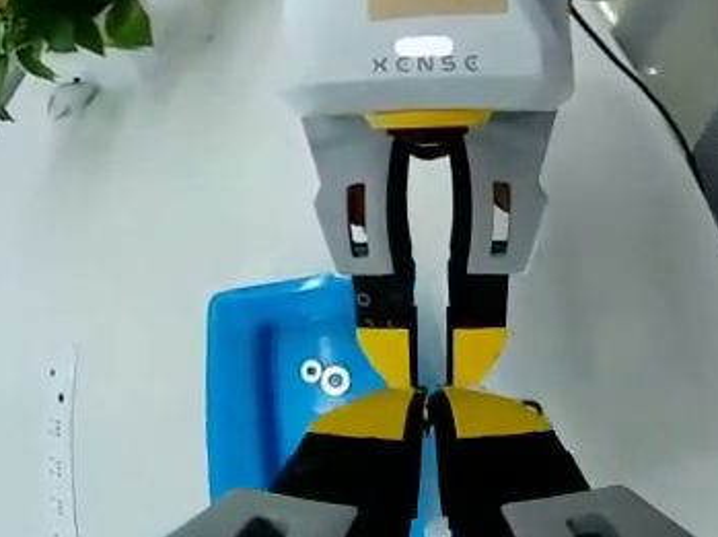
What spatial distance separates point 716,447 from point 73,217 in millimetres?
656

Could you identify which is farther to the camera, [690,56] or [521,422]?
[690,56]

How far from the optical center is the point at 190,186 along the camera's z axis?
1.332ft

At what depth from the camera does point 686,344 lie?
0.220 m

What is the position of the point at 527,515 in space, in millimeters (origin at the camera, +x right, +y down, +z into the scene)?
(23, 39, 55)

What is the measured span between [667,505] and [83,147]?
2.398 ft

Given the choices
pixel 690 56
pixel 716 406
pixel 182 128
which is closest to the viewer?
pixel 716 406

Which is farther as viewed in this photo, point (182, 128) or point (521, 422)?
point (182, 128)

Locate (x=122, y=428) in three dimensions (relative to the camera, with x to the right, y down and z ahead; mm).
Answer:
(-208, 146, 322)

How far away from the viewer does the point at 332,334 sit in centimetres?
29.9

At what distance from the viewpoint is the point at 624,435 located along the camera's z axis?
216mm

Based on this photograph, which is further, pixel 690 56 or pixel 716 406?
pixel 690 56

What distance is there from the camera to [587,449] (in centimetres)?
22.1

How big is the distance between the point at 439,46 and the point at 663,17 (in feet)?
1.260

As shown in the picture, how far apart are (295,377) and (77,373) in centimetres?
24.8

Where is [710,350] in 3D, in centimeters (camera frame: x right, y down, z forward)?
(22.2, 6.6, 21.2)

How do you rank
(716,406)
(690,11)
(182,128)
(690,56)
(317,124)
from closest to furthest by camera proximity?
1. (317,124)
2. (716,406)
3. (690,11)
4. (690,56)
5. (182,128)

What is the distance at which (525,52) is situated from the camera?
65 millimetres

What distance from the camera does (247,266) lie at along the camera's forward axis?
1.136ft

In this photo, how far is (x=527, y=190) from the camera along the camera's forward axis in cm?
14.0

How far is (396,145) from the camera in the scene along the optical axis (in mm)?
143

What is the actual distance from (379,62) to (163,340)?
338 millimetres

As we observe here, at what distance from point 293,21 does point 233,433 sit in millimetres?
250
